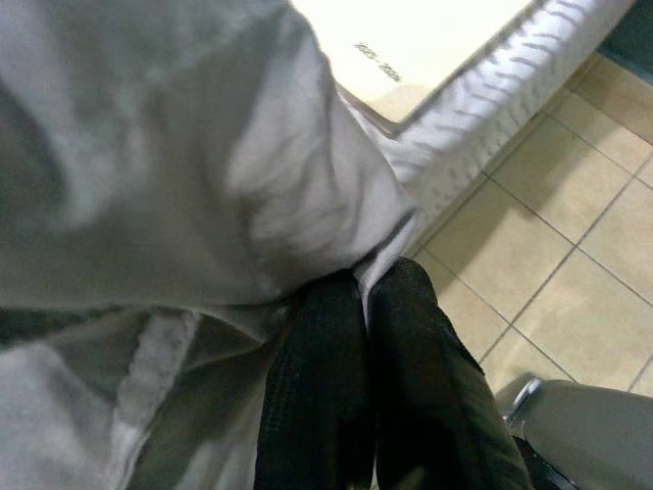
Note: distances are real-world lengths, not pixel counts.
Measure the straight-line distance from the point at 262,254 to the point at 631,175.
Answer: Around 0.940 metres, point to point.
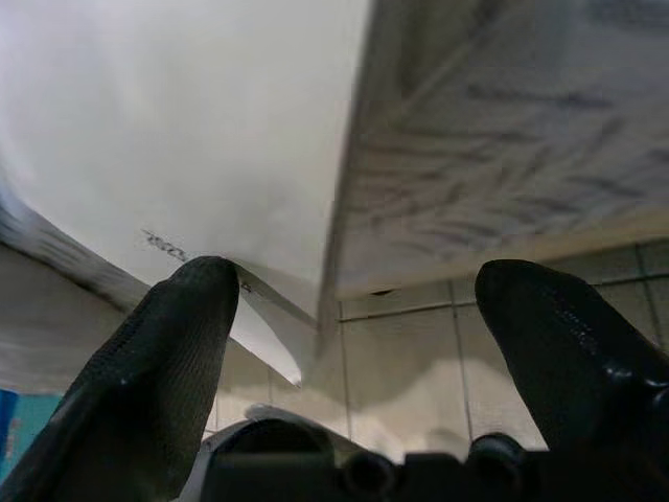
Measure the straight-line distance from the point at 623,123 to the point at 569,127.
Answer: Around 0.011 metres, point to point.
